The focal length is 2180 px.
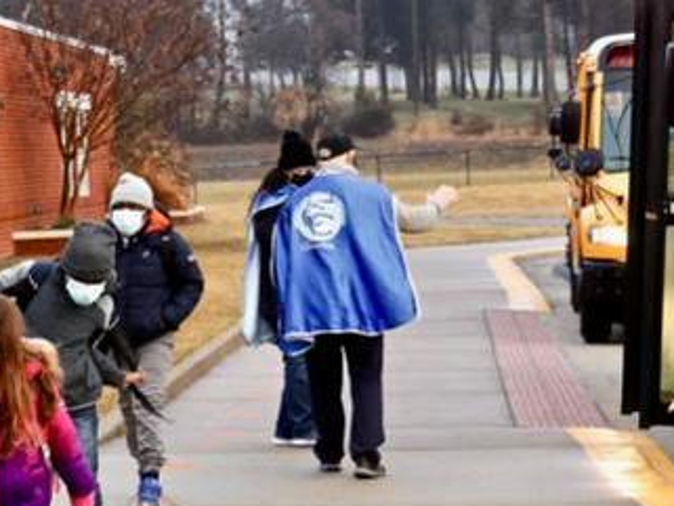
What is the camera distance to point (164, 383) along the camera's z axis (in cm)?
992

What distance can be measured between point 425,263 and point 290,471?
21.9m

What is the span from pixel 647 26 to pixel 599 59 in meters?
10.4

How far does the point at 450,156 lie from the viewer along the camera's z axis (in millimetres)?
73697

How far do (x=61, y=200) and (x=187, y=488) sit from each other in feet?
92.8

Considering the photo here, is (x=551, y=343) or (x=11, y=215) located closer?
(x=551, y=343)

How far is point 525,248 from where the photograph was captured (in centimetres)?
3736

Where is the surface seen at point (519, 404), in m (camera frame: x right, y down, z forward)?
(1.22, 1.01, 14.55)

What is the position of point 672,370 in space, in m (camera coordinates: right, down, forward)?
(1.70, 0.59, 11.04)

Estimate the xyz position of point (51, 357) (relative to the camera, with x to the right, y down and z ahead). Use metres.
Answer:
(-0.84, 0.31, 6.38)

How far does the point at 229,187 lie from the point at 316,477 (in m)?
58.1

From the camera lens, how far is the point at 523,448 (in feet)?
40.1

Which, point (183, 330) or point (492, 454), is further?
point (183, 330)

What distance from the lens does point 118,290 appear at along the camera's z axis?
9.72 metres

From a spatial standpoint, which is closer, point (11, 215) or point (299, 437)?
point (299, 437)

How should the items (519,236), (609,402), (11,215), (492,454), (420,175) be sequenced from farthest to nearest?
(420,175)
(519,236)
(11,215)
(609,402)
(492,454)

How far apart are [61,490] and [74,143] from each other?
27791 millimetres

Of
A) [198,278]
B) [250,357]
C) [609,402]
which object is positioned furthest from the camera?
[250,357]

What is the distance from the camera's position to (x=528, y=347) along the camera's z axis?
18.6 m

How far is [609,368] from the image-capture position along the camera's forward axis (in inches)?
680

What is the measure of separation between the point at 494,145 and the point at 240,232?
3468 centimetres

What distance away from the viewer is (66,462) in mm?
6439

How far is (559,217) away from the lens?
5037 cm
